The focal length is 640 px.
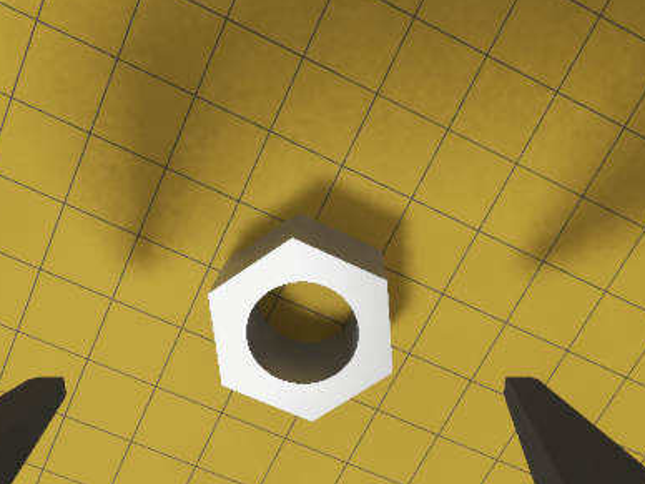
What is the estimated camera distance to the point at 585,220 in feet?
0.415

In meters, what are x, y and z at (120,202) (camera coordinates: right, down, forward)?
(-0.040, -0.008, 0.129)

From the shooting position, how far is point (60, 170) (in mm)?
127

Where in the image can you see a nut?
(290, 361)

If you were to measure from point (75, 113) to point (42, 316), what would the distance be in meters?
0.044

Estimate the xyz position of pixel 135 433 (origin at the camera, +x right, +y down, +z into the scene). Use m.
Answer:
(-0.041, 0.042, 0.145)

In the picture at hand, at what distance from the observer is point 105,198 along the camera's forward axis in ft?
0.422

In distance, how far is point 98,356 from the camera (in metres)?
0.140

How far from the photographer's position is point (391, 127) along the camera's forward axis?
0.122 metres

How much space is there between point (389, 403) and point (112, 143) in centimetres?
7.9

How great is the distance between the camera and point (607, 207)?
0.412 ft

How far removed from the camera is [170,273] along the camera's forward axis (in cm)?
13.3

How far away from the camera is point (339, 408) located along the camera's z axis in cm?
14.2

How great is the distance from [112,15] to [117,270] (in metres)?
0.049
